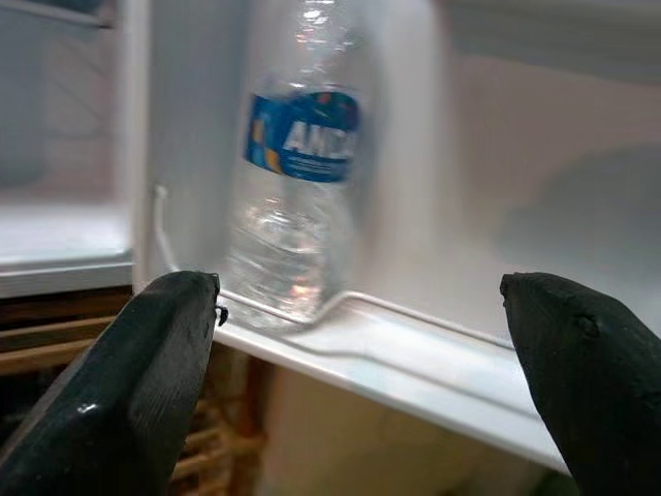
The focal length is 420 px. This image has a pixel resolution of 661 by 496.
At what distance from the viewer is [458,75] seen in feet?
0.736

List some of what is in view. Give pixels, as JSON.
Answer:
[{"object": "water bottle", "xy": [301, 176]}]

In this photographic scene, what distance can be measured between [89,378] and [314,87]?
176mm

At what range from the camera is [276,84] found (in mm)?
217

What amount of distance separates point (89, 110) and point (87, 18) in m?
0.092

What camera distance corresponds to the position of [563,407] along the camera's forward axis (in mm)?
76

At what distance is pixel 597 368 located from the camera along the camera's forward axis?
0.219 ft

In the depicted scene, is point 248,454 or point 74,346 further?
point 248,454

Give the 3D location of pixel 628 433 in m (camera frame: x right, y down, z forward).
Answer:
(0.044, 0.028, 0.061)

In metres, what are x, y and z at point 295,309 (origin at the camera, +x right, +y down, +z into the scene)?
(-0.021, 0.039, 0.247)

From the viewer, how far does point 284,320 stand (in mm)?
246

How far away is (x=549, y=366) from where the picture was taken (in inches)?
3.16

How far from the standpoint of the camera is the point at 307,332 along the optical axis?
24.0 cm

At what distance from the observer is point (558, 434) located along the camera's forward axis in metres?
0.078

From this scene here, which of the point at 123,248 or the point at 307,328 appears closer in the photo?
the point at 307,328

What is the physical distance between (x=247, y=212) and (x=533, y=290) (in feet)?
0.636

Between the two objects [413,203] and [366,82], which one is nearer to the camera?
[366,82]
